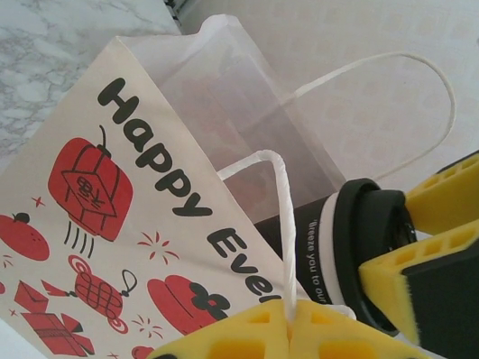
The left/right gap between the gripper fingers and the takeout coffee at [336, 252] measures 2.1 centimetres right.
The fingertips would draw level with the takeout coffee at [336, 252] after a forward move of 7.1 centimetres.
